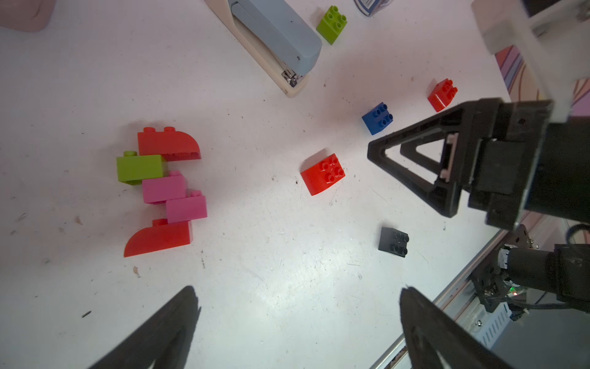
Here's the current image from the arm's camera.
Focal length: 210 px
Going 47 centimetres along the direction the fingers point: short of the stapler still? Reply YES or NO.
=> NO.
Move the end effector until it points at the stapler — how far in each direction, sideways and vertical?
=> 3.1 centimetres left, then 12.7 centimetres up.
